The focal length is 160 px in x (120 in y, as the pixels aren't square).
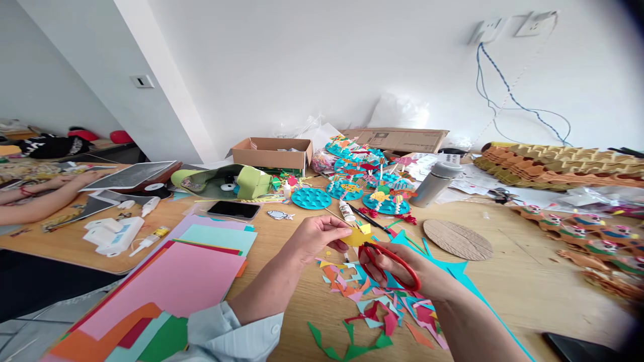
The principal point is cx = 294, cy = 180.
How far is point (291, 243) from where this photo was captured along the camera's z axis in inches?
9.48

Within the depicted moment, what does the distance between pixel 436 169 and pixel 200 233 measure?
2.425 ft

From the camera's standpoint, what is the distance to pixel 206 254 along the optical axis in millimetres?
383

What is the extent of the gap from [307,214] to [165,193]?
0.590m

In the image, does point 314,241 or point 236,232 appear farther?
point 236,232

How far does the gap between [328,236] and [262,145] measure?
723mm

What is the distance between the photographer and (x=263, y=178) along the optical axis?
601 millimetres

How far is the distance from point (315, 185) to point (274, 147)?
356mm

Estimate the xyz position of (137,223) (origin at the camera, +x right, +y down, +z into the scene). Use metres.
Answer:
(-0.490, 0.178, 0.492)

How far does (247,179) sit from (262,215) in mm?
191

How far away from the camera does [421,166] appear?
0.783 metres

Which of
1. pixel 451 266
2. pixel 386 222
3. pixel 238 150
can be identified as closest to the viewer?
pixel 451 266

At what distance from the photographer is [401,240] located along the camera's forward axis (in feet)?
1.406

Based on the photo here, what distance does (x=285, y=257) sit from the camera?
0.227 metres

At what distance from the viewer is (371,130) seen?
88.0cm

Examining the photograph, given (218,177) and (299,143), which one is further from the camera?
(299,143)

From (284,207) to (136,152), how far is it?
1735mm

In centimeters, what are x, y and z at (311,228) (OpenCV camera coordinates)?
(2.9, 10.4, 25.4)

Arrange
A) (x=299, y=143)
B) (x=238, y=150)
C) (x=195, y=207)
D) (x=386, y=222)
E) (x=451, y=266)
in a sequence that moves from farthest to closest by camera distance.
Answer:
(x=299, y=143), (x=238, y=150), (x=195, y=207), (x=386, y=222), (x=451, y=266)

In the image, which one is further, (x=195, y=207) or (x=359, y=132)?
(x=359, y=132)

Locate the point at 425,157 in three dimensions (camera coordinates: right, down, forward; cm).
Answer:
(71.5, -16.1, 85.5)

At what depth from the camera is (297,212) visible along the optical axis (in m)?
0.537

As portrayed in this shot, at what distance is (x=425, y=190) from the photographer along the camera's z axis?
20.01 inches
